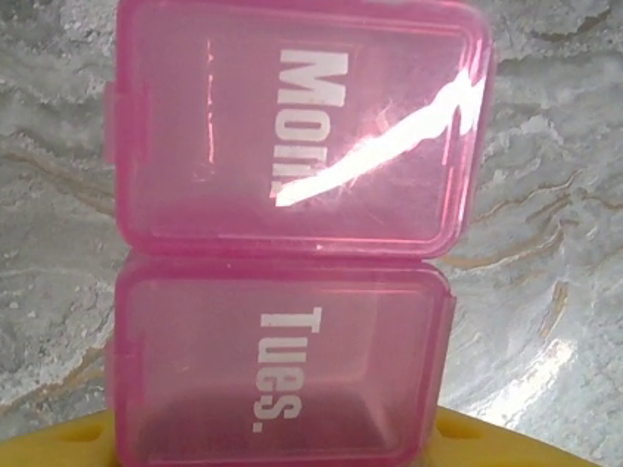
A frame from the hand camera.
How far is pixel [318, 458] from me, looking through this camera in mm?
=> 71 mm
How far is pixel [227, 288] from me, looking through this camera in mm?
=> 62 mm
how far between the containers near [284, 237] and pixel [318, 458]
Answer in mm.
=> 28 mm
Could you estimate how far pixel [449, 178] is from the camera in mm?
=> 65 mm
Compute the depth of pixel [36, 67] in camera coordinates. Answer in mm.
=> 202 mm
